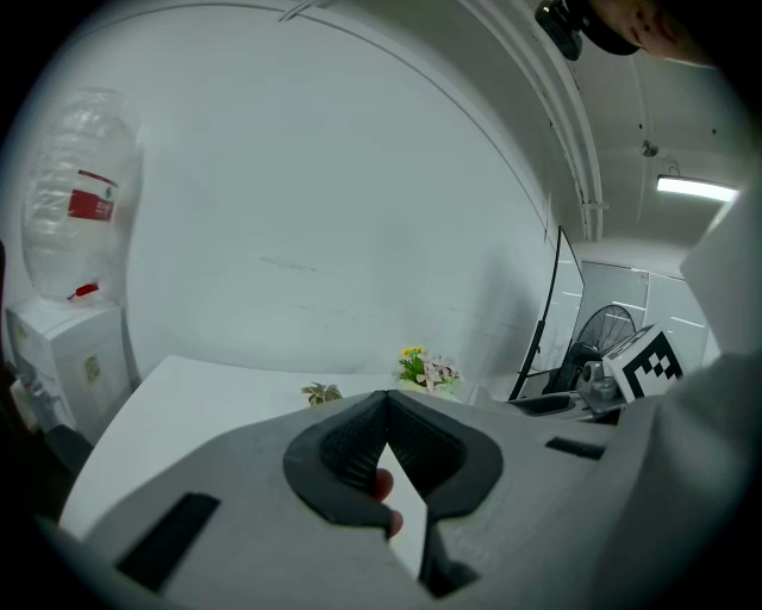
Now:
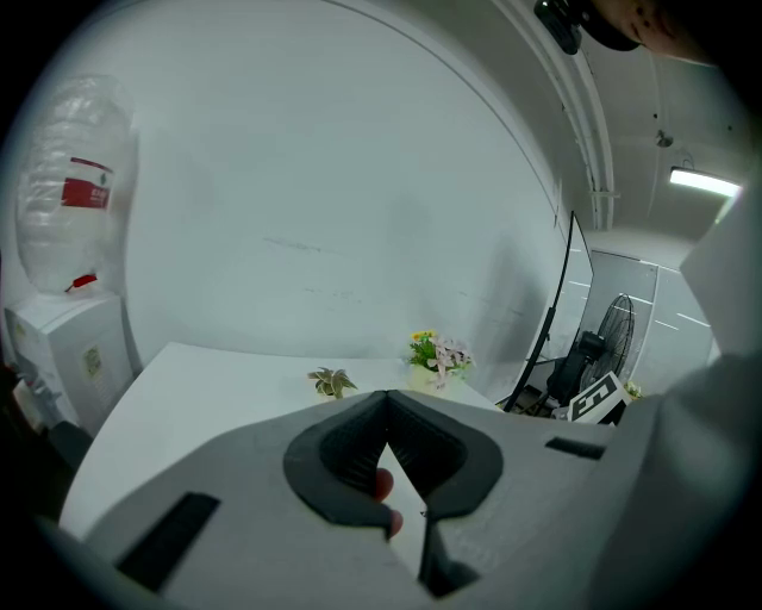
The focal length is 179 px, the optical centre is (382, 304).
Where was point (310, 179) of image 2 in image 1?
[306, 202]
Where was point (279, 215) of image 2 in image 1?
[276, 236]
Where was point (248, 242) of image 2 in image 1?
[246, 261]
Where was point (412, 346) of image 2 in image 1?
[401, 362]
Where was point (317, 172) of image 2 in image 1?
[312, 196]
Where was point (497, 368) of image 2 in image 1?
[489, 381]
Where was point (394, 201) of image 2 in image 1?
[385, 224]
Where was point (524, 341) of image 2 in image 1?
[516, 354]
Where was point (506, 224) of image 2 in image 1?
[495, 241]
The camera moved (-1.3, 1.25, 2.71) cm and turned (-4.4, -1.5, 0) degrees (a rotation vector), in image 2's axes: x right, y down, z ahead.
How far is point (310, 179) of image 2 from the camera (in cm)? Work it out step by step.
In image 1: (306, 202)
Lens distortion: too large to triangulate
Depth by eye ≈ 41.9 cm
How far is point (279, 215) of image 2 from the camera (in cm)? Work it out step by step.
In image 1: (276, 236)
Lens distortion: too large to triangulate
Depth by eye ≈ 41.1 cm
